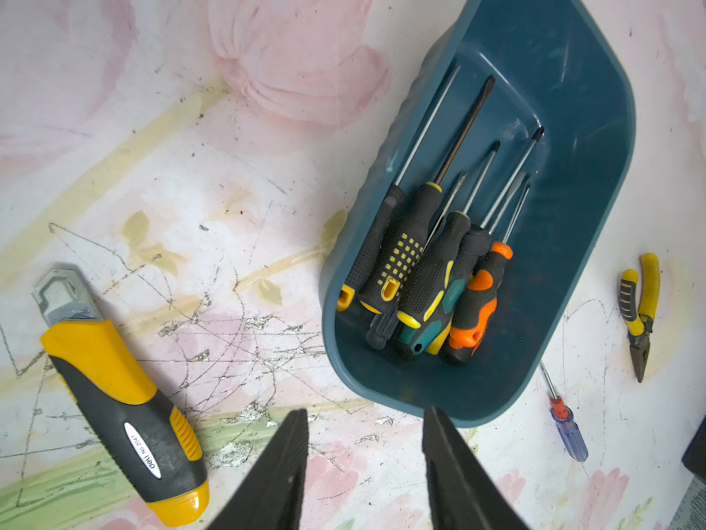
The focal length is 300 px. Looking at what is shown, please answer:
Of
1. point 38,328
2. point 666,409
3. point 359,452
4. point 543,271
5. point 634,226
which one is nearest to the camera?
point 38,328

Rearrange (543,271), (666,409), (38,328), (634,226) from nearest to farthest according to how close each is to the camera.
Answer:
1. (38,328)
2. (543,271)
3. (634,226)
4. (666,409)

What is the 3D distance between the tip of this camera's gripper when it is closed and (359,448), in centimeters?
18.1

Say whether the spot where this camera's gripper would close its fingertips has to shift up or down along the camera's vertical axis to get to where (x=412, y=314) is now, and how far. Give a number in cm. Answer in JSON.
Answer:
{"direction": "up", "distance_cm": 1.9}

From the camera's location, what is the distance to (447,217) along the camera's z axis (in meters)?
0.216

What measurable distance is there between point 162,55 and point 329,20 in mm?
98

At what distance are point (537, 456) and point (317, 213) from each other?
36.1 centimetres

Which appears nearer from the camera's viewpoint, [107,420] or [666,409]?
[107,420]

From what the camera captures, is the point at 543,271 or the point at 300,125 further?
the point at 543,271

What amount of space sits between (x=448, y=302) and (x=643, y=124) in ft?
0.988

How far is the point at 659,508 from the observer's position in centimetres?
47.2

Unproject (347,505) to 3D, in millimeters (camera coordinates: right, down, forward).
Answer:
(-4, 191, 257)

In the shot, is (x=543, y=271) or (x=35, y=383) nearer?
(x=35, y=383)

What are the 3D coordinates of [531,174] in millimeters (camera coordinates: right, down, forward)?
(157, -74, 252)

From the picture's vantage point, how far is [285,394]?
0.723ft

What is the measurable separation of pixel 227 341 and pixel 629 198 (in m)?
0.417

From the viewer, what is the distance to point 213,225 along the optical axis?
184 millimetres

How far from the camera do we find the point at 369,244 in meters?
0.193

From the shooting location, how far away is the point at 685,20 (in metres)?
0.291

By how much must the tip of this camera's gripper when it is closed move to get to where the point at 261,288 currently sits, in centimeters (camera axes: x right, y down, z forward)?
(-6.4, -3.4, 10.4)

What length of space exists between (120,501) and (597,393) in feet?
1.559

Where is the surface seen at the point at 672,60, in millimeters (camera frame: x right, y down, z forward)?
(339, -202, 294)

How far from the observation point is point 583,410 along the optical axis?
35.1 centimetres

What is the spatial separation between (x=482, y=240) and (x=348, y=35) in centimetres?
16.0

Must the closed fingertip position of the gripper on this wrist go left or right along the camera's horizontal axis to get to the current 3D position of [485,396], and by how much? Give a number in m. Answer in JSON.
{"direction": "right", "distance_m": 0.091}

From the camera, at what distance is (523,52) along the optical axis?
0.657 feet

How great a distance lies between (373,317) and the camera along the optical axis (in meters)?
0.221
